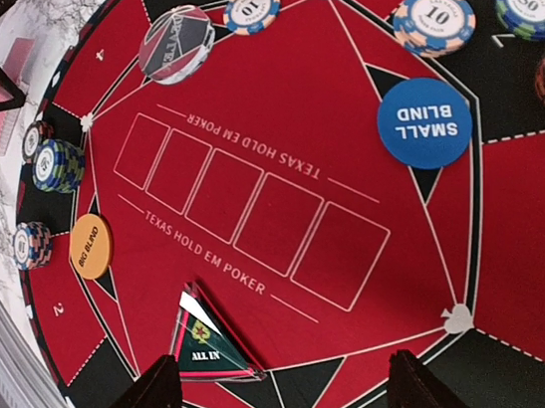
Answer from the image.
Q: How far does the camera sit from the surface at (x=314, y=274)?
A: 6.8 inches.
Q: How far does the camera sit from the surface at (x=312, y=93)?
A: 7.2 inches.
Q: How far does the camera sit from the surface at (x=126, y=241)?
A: 8.6 inches.
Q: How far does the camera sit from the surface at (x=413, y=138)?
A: 6.2 inches.
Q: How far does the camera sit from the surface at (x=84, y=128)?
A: 9.9 inches.
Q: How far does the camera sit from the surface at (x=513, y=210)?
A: 5.5 inches.
